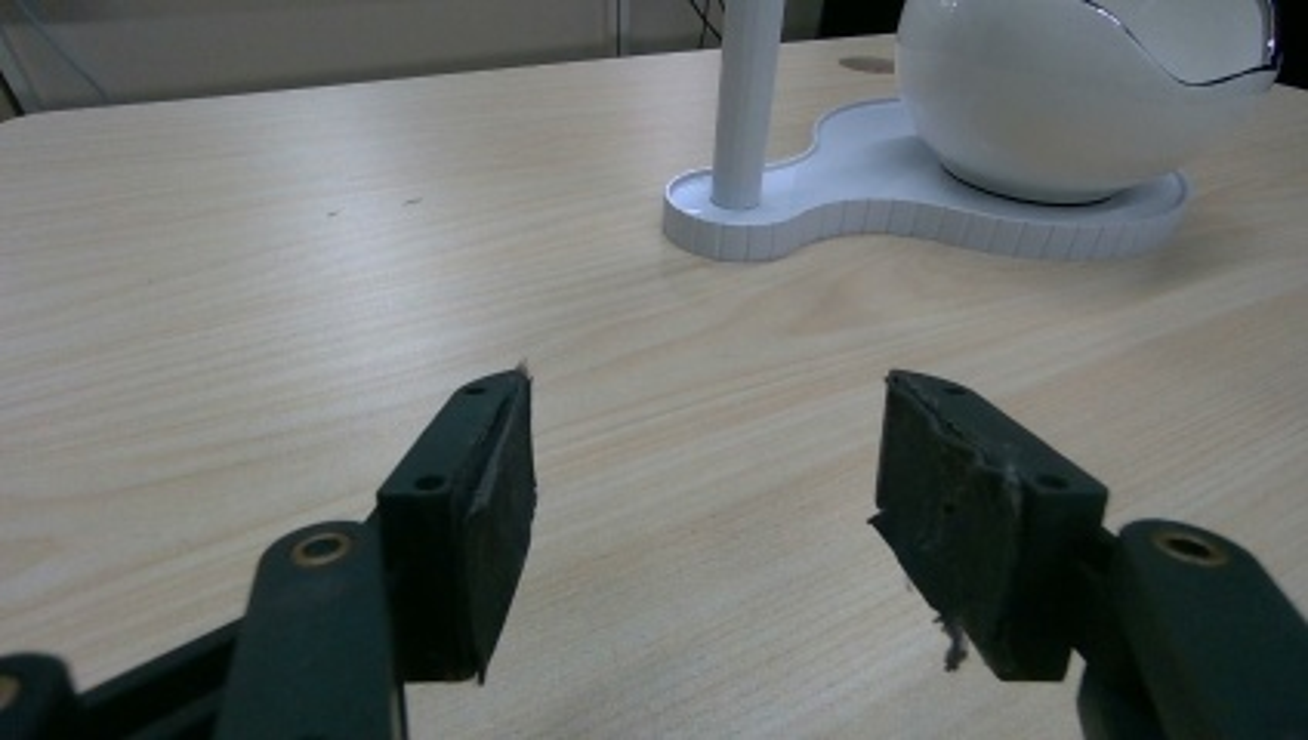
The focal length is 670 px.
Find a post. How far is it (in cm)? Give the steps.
Position in the image: (745, 100)
Edges: (719, 101), (768, 106)
Size in pixels = √((768 − 719)² + (106 − 101)²) = 49 px
Physical size ≈ 1.8 cm
Depth = focal length × physical size ÷ size in pixels = 670 × 1.8 ÷ 49 = 24.6 cm
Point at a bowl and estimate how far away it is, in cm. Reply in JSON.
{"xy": [1081, 94], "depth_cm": 22.6}
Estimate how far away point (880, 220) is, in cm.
27.7
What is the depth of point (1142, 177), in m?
0.253
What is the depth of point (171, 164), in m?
0.318
